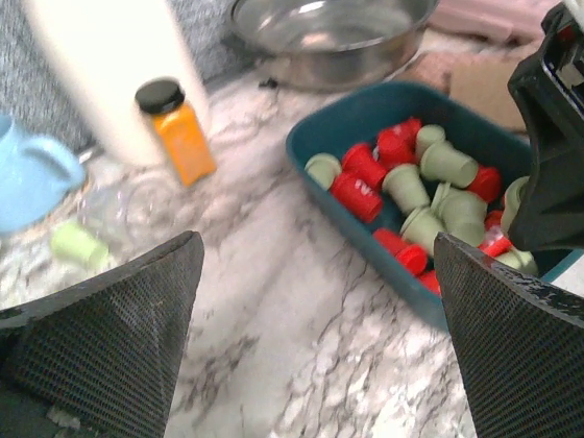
Q: If I drag the blue mug straight toward the green-lidded white cup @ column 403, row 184, which way does it move in the image, right or left?
A: right
Q: Approaching the green-lidded white cup to sweep it over to the blue mug: come at it from the left or right, in camera terms?
A: right
